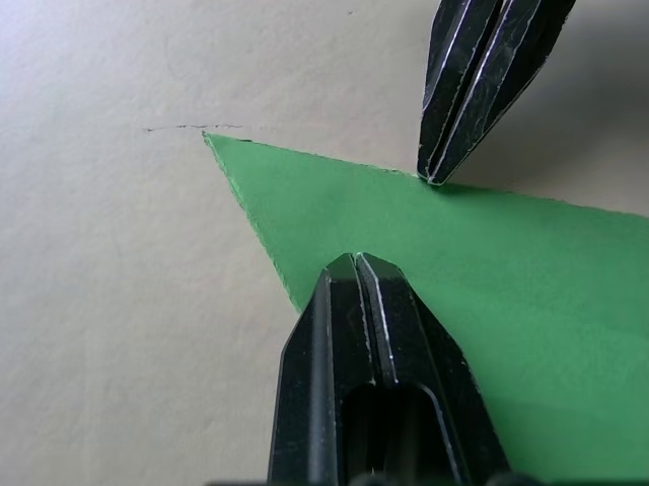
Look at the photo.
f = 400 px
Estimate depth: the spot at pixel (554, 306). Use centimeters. The spot at pixel (554, 306) sits about 9.6 centimeters away.
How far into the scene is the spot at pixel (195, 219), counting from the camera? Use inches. It's roughly 4.4 inches from the lens.
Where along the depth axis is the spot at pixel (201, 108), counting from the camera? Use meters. The depth is 0.132 meters.
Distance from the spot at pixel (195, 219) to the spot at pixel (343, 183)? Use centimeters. Straight line: 4.3 centimeters.
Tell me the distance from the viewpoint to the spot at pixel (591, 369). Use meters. 0.089 meters.
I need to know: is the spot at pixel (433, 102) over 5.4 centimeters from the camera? Yes
